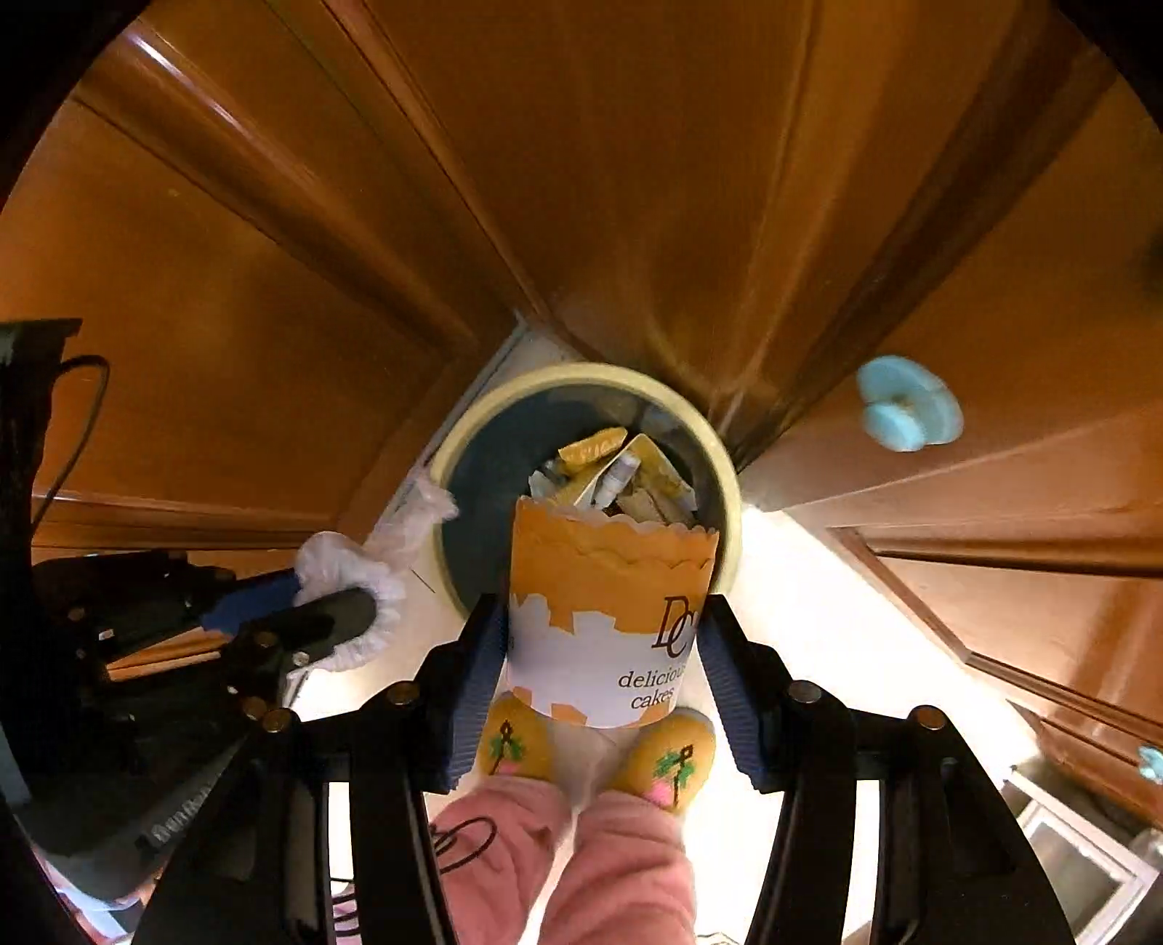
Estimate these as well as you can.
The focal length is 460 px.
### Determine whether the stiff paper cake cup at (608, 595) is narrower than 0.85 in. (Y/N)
N

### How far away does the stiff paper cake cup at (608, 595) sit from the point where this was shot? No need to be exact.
Its depth is about 4 in.

